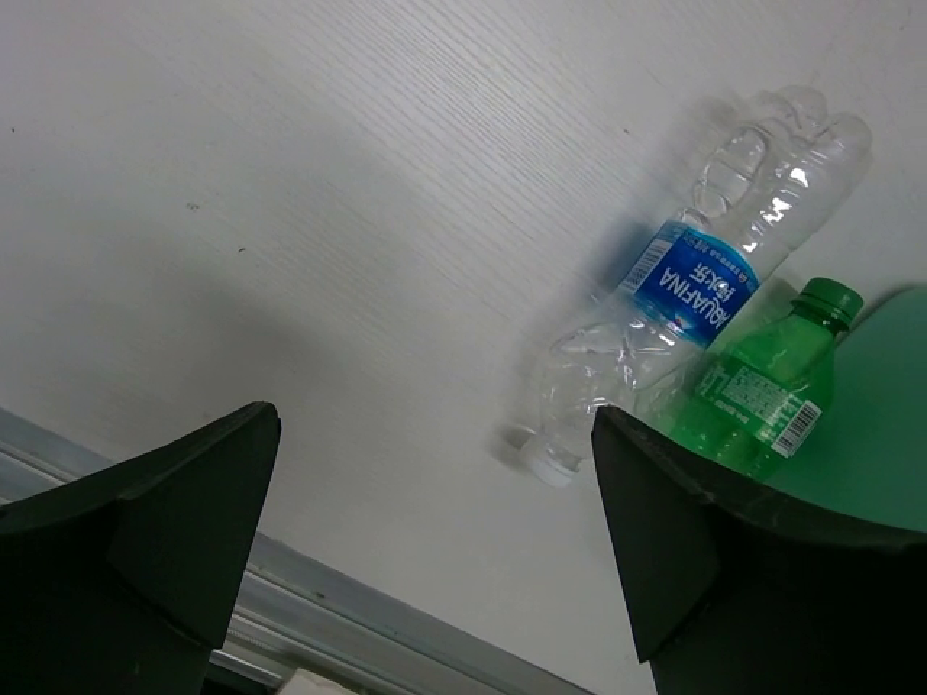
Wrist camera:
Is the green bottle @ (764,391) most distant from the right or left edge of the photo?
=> left
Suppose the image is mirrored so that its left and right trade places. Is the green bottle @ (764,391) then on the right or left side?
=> left
